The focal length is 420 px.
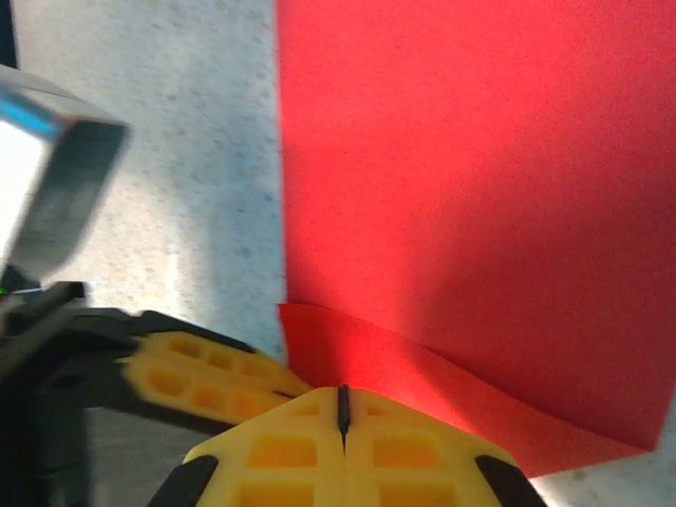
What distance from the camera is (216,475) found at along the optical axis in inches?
2.29

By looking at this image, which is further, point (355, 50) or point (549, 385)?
point (355, 50)

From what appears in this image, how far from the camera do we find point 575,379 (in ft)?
0.26

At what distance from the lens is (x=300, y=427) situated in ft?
0.24

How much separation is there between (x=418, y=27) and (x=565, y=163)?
0.05 meters

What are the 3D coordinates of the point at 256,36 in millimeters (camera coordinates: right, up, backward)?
(-28, 76, -140)

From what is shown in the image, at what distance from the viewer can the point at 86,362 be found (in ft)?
0.34

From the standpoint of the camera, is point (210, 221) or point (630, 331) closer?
point (630, 331)

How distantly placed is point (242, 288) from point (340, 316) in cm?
5.7

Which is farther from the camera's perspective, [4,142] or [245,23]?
[245,23]

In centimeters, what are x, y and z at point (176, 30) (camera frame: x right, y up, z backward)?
(-7.3, 10.2, -18.3)

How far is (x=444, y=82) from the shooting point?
0.299ft

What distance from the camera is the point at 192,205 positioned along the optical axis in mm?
190

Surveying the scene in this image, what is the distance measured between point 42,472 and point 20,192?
65 mm

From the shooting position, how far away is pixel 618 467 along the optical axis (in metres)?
0.07

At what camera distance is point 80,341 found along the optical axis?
111mm

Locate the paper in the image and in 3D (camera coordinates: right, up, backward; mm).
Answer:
(475,201), at (29, 12, -89)
